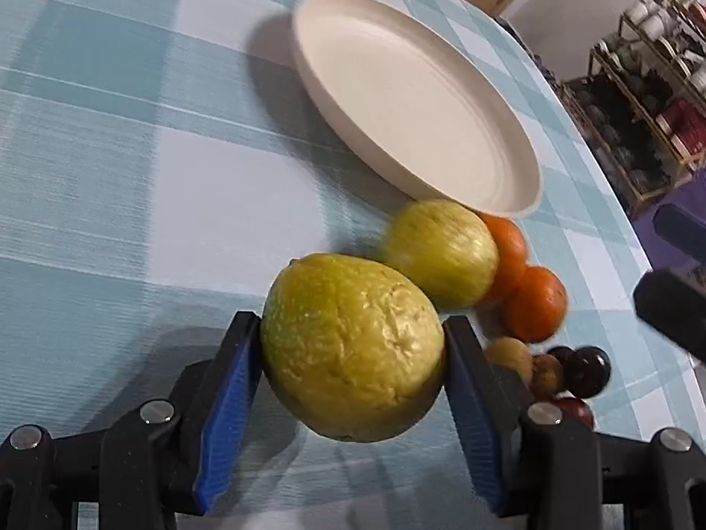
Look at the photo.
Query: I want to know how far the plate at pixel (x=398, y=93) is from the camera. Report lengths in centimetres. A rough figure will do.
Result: 30
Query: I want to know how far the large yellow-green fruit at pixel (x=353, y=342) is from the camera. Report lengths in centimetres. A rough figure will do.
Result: 10
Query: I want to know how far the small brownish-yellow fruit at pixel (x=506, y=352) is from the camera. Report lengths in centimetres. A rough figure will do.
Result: 18
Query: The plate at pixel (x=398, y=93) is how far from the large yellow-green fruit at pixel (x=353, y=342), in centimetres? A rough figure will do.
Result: 22
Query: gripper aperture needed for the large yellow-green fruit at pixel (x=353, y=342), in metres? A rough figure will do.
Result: 0.05
